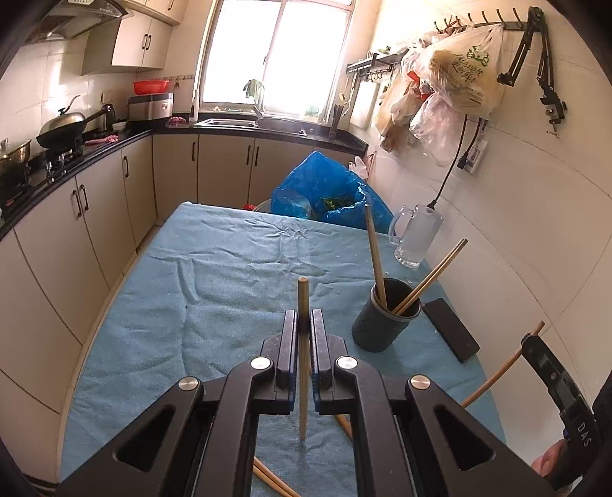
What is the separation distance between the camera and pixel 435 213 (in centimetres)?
53.1

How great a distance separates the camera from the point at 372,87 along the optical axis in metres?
1.220

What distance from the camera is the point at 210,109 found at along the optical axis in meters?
1.628

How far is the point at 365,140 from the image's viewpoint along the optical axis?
1.414 metres

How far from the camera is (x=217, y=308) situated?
353 millimetres

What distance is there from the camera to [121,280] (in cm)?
111.7

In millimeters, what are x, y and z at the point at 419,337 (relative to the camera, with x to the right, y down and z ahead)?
(222, 156, 392)

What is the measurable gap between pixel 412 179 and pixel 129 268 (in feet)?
5.505

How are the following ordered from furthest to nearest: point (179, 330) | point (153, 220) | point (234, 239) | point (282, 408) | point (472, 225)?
point (153, 220) → point (472, 225) → point (234, 239) → point (179, 330) → point (282, 408)

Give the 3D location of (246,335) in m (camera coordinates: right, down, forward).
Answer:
(-0.085, 0.118, 0.330)

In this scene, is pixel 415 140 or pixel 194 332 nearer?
pixel 194 332

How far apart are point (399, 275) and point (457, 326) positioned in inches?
7.42

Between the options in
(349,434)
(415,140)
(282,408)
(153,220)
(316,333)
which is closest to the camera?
(282,408)

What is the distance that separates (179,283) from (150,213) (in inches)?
56.48

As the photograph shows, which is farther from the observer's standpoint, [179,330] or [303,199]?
[303,199]

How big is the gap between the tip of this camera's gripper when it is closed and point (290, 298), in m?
0.283

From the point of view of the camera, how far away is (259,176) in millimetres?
1454

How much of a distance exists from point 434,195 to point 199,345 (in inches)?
33.04

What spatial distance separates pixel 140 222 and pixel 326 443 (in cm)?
163.9

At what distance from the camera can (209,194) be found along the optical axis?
1.501 m

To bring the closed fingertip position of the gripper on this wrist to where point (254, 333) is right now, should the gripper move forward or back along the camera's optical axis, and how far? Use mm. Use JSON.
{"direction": "forward", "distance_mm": 206}

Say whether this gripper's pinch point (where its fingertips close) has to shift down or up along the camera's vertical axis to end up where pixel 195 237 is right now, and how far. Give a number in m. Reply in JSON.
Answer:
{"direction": "up", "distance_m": 0.076}

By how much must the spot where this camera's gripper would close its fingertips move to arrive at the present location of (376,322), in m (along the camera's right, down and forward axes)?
(0.104, 0.062, 0.186)

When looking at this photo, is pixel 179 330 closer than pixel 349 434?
No

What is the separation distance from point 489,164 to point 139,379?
0.894 meters

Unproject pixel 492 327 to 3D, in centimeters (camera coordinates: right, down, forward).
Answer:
(48.5, 18.3, 43.7)

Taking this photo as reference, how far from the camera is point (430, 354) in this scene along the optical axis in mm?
362
